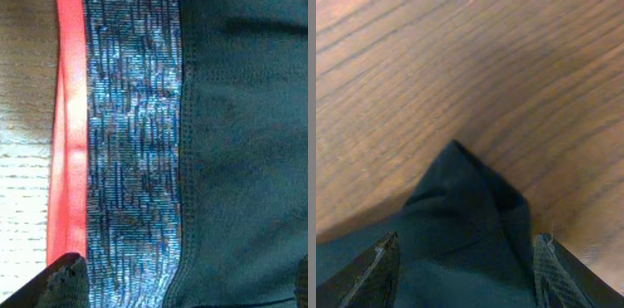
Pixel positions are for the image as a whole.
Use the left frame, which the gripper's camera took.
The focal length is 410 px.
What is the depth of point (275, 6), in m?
0.179
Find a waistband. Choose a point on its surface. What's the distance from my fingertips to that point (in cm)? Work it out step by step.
Where the fingertips would meet: at (190, 273), depth ≈ 9.5 cm
Waistband: at (129, 91), depth ≈ 16.8 cm
Ahead = object depth - fingertip depth = 16.8 - 9.5 = 7.3 cm
Right of the fingertips ≈ -2.6 cm
Down from the fingertips ≈ -4.9 cm
Straight-line distance = sqrt(ahead^2 + right^2 + down^2) = sqrt(7.3^2 + (-2.6)^2 + (-4.9)^2) = 9.2 cm
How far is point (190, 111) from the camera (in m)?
0.178
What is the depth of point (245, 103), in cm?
18.4
